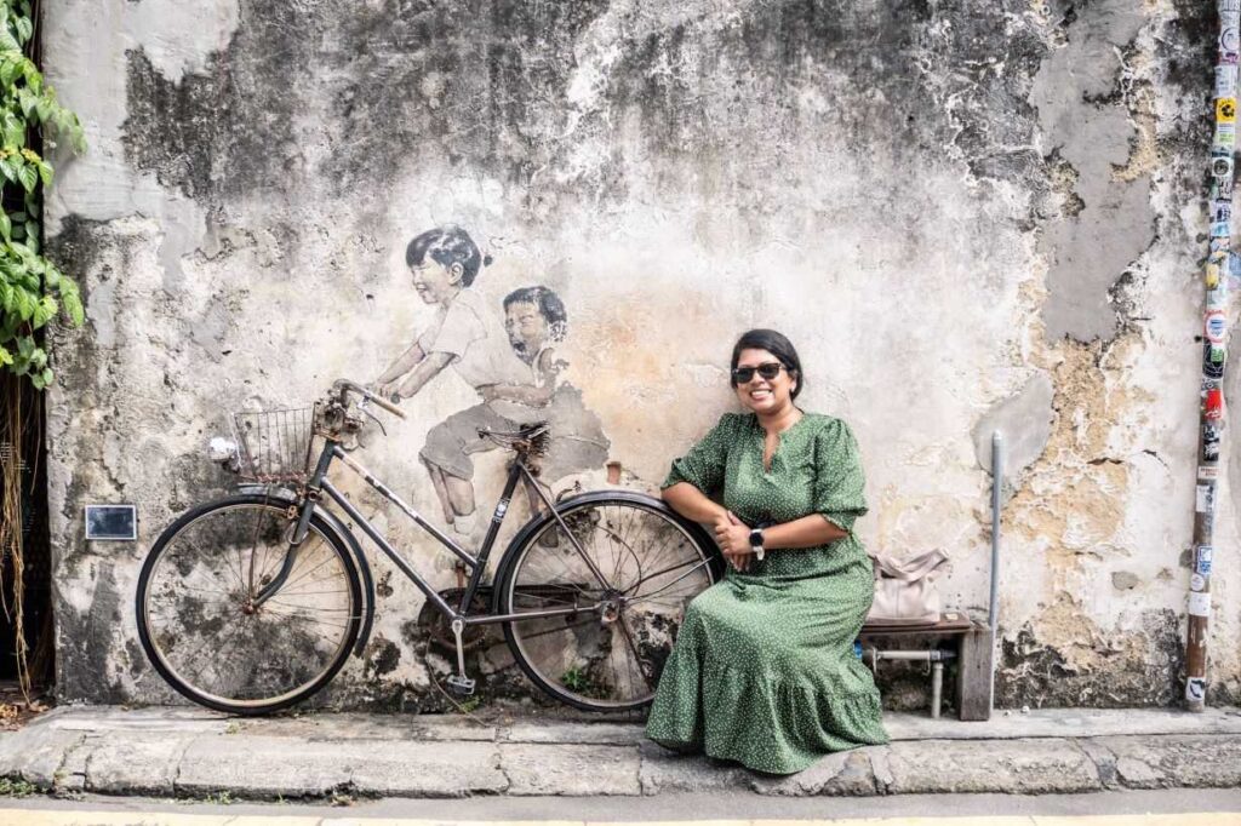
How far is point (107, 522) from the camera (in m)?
4.43
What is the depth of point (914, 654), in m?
4.30
